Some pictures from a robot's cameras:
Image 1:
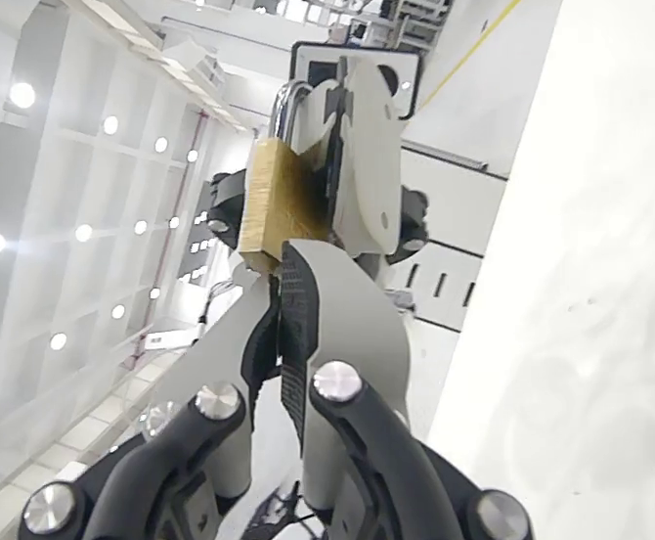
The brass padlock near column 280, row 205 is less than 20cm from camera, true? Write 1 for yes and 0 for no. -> 1
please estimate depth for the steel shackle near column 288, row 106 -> The depth is 13.2cm.
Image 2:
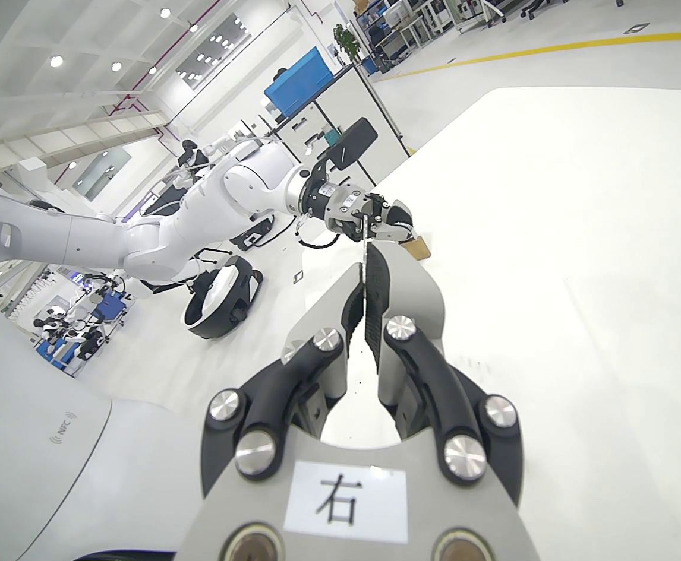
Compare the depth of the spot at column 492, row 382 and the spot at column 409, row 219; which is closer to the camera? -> The spot at column 492, row 382 is closer.
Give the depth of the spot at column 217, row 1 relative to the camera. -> The depth is 466.7cm.
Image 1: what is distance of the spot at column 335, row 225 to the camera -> Roughly 13.1cm from the viewpoint.
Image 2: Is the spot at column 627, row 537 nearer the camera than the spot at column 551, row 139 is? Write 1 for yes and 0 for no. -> 1
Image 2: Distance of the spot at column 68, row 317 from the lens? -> It's 402.1cm away.
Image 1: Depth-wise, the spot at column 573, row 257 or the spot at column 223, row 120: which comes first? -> The spot at column 573, row 257 is nearer.
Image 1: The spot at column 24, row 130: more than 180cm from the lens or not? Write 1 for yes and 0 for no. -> 1
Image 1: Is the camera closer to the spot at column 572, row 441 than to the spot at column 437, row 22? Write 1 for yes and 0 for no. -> 1
